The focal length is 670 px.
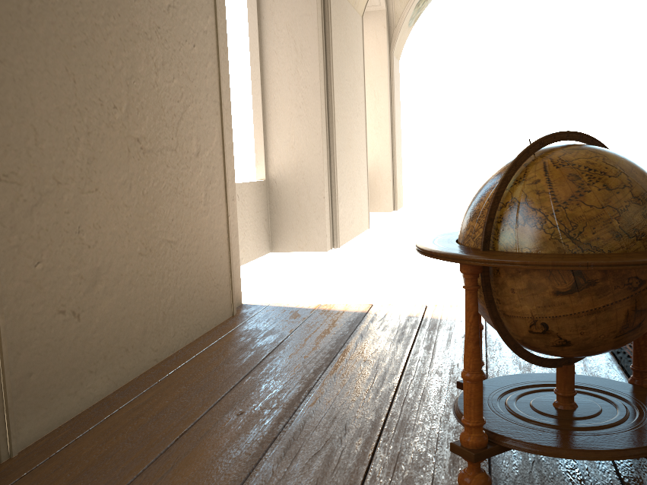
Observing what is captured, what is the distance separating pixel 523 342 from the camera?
279cm

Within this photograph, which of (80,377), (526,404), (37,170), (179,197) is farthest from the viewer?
(179,197)

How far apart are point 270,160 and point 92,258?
6.64 metres

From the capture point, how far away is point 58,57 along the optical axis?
12.0ft

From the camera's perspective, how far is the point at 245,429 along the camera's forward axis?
3.48 m

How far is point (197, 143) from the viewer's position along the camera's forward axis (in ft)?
17.9

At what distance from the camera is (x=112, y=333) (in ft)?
13.6

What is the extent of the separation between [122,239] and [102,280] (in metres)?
0.34

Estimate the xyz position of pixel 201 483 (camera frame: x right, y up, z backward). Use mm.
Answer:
(-526, -1039, -2904)

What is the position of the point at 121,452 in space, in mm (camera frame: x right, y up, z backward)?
(-980, -1018, -3251)

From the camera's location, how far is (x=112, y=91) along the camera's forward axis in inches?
165

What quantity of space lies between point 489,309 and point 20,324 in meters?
2.26

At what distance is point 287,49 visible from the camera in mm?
10154

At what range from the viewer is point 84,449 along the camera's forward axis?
3.30m

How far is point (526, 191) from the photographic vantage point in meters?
2.62

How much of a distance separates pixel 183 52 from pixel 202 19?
54 cm

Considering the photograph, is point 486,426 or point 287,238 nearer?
point 486,426

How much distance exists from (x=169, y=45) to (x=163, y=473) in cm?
322

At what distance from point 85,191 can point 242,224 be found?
548cm

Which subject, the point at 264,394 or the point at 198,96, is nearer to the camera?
the point at 264,394

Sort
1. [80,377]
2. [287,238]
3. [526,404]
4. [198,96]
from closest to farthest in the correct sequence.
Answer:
[526,404]
[80,377]
[198,96]
[287,238]

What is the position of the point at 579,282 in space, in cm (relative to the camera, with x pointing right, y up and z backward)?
(94, -15, -249)

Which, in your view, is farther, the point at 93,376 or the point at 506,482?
the point at 93,376
